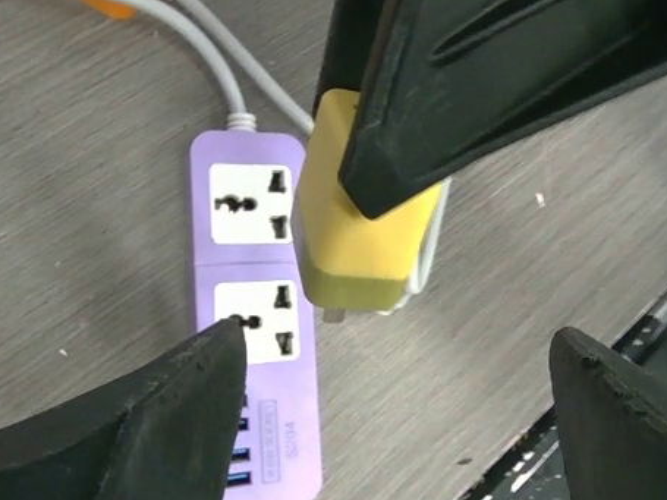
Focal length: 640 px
In this photo, which edge of the purple socket strip at x=244, y=162 faces toward the yellow plug at x=356, y=250: right or left?

right

In the camera image, which one lacks the other on its left side: the purple socket strip at x=244, y=162 or the yellow plug at x=356, y=250?

the purple socket strip

Which of the yellow plug at x=356, y=250 or the purple socket strip at x=244, y=162 would a ball rolled straight from the camera at constant speed hit first, if aimed at each in turn?

the yellow plug

